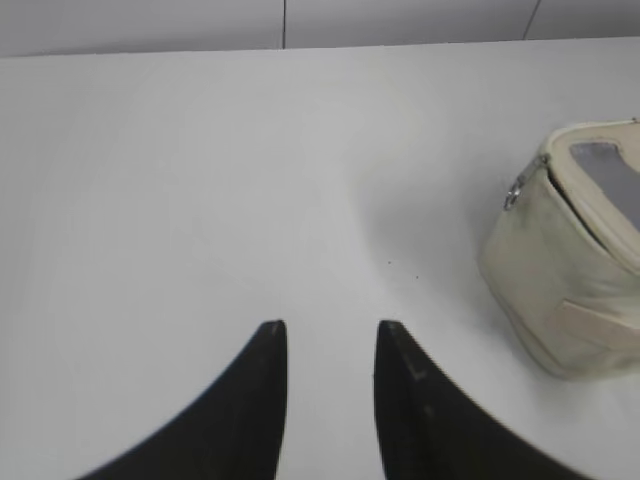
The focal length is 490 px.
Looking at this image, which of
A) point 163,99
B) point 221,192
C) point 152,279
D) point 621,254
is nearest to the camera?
point 621,254

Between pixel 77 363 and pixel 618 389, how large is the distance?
1.376 feet

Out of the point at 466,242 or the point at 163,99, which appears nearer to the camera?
the point at 466,242

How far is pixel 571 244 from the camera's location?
32.8 cm

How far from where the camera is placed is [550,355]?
15.36 inches

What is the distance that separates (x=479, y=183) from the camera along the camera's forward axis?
0.528m

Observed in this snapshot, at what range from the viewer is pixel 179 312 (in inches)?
15.96

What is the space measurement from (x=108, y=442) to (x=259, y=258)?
18.2 centimetres

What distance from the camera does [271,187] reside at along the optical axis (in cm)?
50.2

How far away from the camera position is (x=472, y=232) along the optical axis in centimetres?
48.4

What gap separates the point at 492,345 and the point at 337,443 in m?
0.152

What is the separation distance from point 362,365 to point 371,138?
0.895 feet

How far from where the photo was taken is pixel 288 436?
351 millimetres

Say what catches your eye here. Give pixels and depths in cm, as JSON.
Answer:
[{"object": "silver slider", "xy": [513, 193], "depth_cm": 37.9}, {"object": "bag", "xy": [570, 259], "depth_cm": 33.3}]

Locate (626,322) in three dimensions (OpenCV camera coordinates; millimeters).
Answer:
(204, 66, 331)

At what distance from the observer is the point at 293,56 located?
655 mm

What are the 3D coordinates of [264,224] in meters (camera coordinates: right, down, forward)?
(-0.053, 0.001, 0.471)

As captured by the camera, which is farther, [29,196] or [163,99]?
[163,99]
